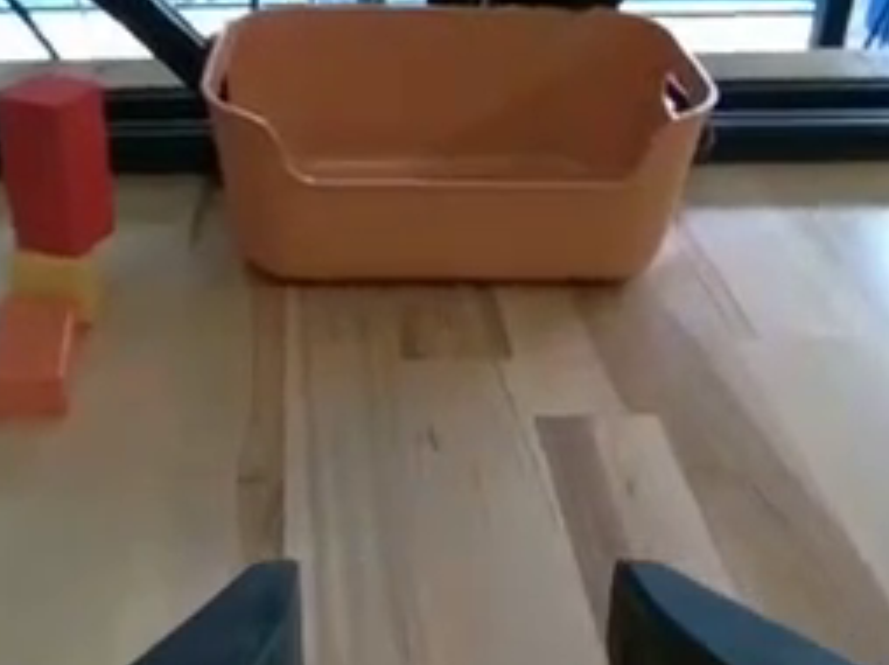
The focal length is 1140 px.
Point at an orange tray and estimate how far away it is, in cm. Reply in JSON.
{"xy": [456, 141], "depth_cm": 56.5}
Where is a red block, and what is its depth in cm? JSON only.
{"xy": [57, 183], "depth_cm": 42.5}
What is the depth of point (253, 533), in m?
0.354
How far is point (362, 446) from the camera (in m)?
0.391
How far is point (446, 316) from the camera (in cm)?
46.3
